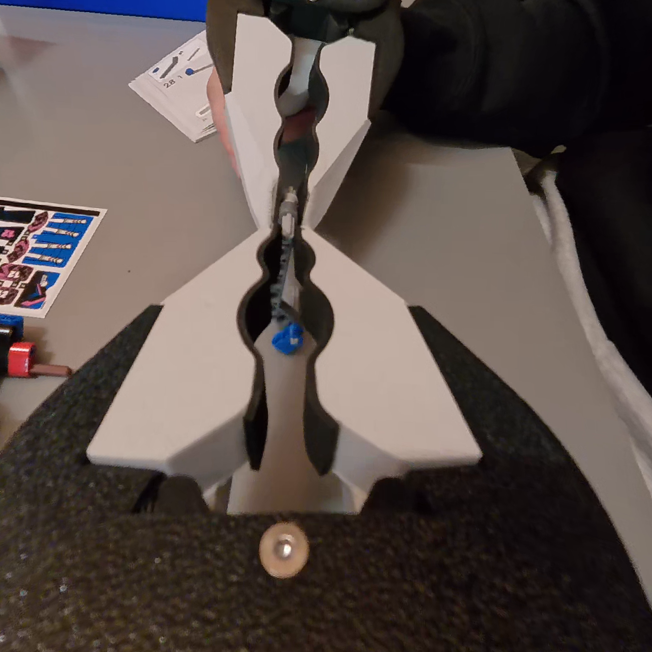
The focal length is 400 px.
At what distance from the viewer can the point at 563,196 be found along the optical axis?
335 millimetres

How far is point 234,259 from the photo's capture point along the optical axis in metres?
0.110

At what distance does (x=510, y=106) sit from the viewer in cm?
27.0

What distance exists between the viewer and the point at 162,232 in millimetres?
226

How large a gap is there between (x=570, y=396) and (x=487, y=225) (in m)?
0.110

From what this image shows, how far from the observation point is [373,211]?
0.253 meters

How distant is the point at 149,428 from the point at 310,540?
1.28 inches

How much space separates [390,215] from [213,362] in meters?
0.200

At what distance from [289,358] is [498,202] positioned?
0.179 meters

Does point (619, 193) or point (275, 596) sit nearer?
point (275, 596)

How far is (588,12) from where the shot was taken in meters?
0.266

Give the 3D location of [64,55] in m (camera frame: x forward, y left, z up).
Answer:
(0.315, 0.240, 0.249)

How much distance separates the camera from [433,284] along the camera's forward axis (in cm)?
22.9

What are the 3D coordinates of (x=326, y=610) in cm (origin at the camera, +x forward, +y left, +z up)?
(5.0, 0.0, -3.1)

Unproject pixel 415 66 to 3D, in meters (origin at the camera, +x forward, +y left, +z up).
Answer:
(0.258, -0.060, 0.178)

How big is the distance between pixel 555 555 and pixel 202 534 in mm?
46

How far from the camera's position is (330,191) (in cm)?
16.5

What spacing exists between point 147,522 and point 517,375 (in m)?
0.189

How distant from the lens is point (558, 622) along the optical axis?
52 mm
